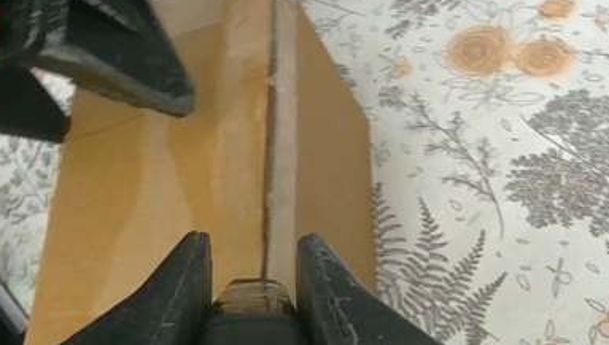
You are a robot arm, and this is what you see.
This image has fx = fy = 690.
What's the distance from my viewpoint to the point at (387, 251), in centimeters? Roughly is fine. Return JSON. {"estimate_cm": 42}
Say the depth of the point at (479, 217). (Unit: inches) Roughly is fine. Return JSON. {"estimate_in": 16}
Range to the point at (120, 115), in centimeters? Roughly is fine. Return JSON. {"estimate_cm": 32}
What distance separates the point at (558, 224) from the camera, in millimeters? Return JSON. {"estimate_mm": 389}
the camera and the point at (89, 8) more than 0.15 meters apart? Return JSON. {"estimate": true}
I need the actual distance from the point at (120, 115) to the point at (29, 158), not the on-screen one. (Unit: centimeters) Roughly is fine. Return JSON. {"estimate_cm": 29}
